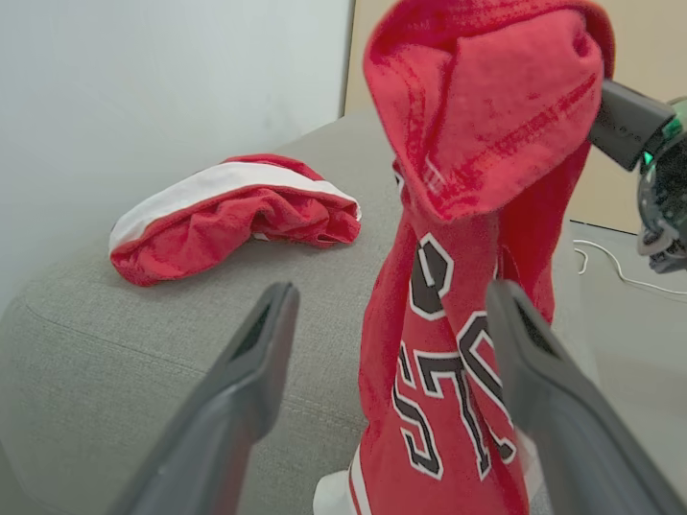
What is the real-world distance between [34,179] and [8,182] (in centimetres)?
3.7

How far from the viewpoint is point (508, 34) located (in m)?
0.134

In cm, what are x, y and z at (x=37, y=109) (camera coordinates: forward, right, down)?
(63.6, -40.4, -19.6)

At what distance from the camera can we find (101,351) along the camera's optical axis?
15.32 inches

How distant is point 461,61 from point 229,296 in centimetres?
32.6

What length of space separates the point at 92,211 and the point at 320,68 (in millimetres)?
896

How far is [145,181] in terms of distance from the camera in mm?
865

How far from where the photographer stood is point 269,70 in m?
1.158

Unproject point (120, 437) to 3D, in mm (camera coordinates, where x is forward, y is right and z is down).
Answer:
(381, -178, 145)

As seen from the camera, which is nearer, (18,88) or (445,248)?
(445,248)

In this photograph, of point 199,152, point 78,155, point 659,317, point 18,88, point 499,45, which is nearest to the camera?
point 499,45

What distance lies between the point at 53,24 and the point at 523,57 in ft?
2.287

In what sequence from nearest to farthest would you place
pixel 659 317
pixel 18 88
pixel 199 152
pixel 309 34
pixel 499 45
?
pixel 499 45 < pixel 18 88 < pixel 199 152 < pixel 659 317 < pixel 309 34

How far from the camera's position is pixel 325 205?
1.541ft

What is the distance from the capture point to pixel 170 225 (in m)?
0.409

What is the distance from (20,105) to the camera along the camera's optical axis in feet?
2.015

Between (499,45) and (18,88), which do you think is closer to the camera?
(499,45)

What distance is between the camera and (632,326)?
1084mm

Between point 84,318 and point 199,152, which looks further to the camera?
point 199,152

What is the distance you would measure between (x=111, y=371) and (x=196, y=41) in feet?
2.340

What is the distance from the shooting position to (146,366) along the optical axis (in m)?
0.378

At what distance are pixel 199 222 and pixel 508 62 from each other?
31.6 cm

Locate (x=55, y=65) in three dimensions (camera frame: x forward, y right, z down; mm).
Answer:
(642, -386, -258)
